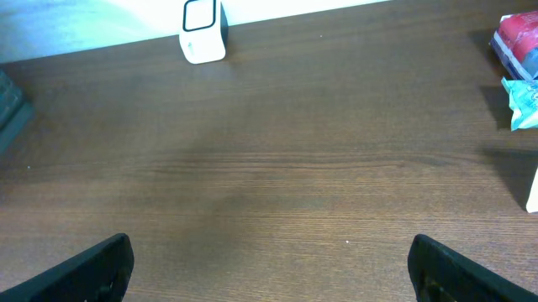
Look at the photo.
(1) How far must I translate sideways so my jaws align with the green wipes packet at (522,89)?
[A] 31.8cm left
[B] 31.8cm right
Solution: [B]
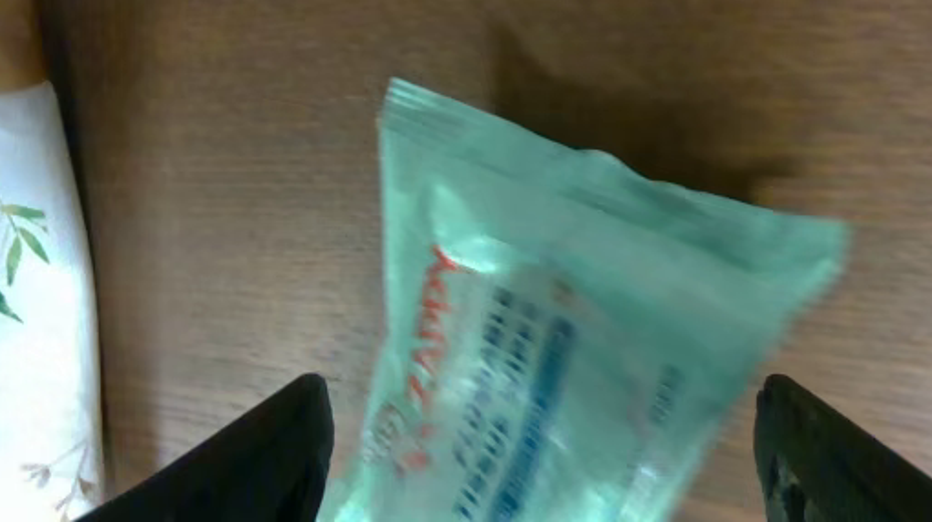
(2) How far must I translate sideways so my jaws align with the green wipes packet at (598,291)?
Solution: 1.0cm right
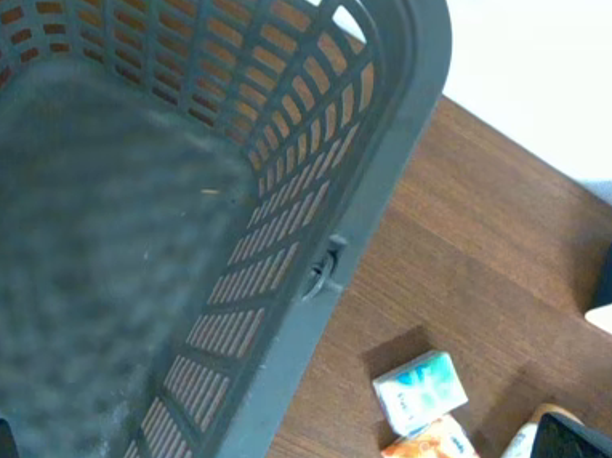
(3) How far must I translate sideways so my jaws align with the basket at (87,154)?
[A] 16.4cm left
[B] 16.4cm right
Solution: [A]
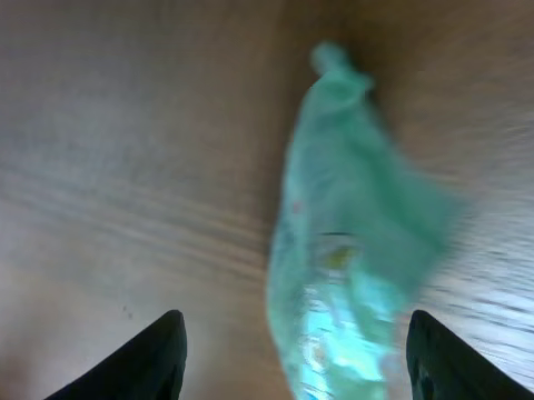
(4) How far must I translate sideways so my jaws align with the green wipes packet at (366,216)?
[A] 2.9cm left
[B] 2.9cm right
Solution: [B]
